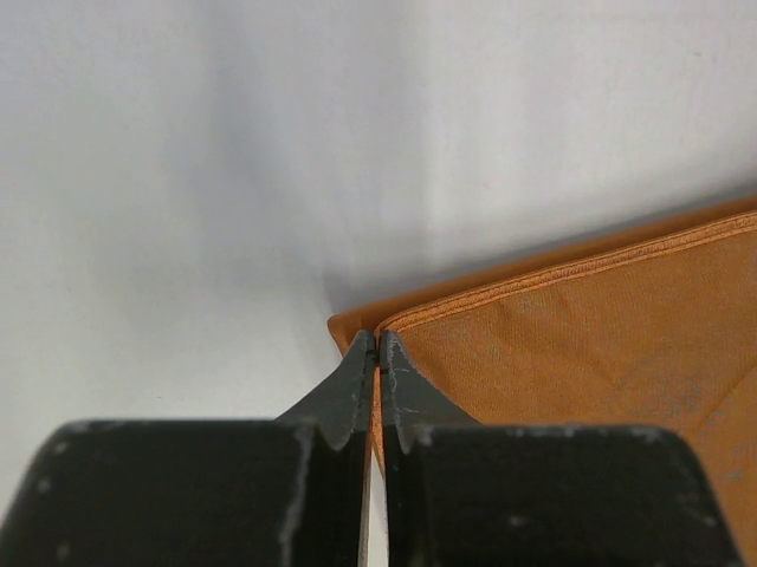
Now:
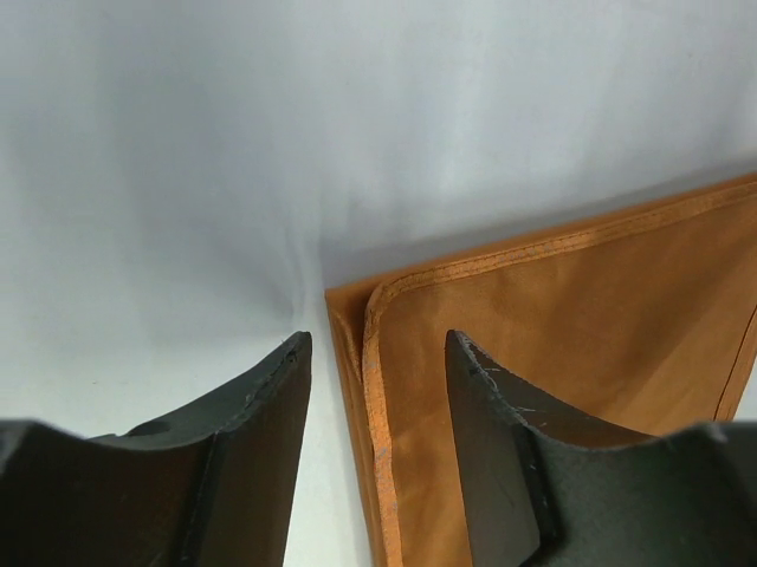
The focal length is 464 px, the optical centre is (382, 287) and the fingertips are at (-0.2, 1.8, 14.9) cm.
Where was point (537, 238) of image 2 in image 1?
[533, 268]
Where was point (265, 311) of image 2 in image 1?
[275, 333]
